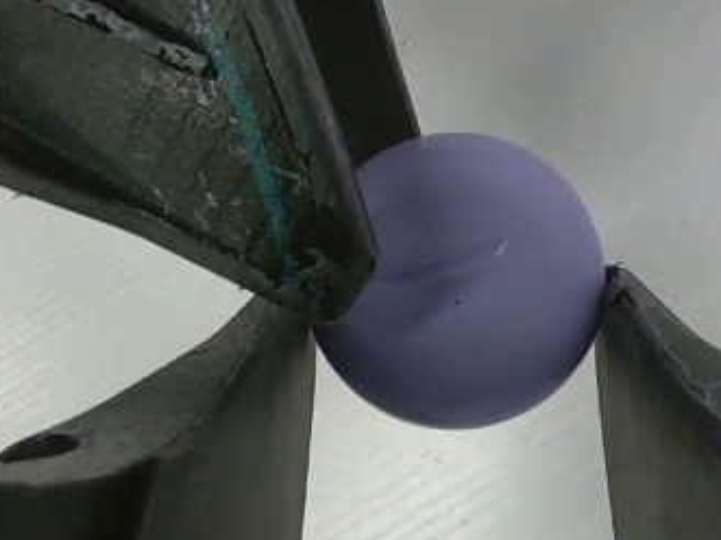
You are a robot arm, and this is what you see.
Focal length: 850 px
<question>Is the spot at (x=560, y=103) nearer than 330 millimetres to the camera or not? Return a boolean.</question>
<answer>True</answer>
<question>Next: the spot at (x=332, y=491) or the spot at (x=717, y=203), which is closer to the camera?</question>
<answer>The spot at (x=717, y=203).</answer>
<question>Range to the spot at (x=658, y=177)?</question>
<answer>220 millimetres.</answer>
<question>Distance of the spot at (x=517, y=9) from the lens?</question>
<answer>228 millimetres.</answer>
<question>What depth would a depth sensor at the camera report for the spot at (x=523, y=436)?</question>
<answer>237 millimetres.</answer>
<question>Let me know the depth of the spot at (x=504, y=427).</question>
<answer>239 millimetres.</answer>
